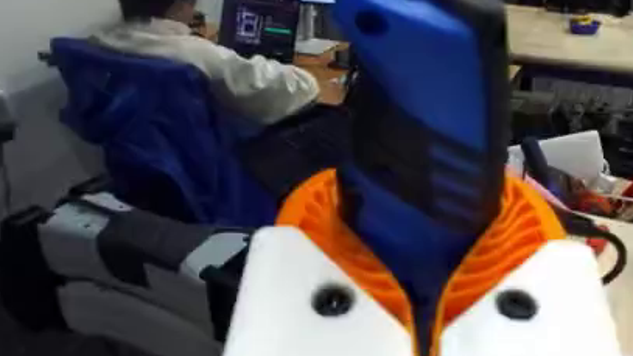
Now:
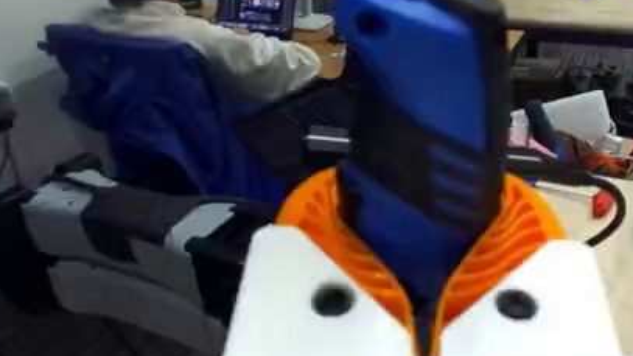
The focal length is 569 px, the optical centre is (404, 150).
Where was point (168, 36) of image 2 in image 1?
[173, 55]
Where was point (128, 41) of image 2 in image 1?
[133, 58]
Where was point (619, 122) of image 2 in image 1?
[612, 161]
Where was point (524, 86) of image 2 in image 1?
[520, 119]
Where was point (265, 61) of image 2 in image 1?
[265, 84]
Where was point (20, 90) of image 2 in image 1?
[17, 100]
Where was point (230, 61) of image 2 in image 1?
[231, 82]
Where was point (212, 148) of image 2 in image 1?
[209, 168]
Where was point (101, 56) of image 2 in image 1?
[105, 72]
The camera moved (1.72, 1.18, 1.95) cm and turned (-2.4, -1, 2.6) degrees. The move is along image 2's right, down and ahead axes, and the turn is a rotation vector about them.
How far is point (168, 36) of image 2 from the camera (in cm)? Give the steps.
Same point in image 1: (173, 55)
Lens distortion: small
Corrected for the turn = (173, 55) rotated by (2.4, 1, -2.6) degrees = (178, 41)
Disparity in x = 178 - 168 = 10 px
Pixels from centre = 178 - 404 = -226 px
Depth = (focal length · move right - pixels from centre · move ahead) / disparity = (569 · 1.72 - (-226) · 1.95) / 10 = (978.68 - (-440.7)) / 10 = 1419.38 / 10 = 141.9 cm
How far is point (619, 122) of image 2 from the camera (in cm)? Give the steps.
Same point in image 1: (612, 161)
Lens distortion: small
Corrected for the turn = (612, 161) rotated by (2.4, 1, -2.6) degrees = (623, 127)
Disparity in y = 127 - 122 = 5 px, too small to triangulate
Depth ≈ 243.5 cm
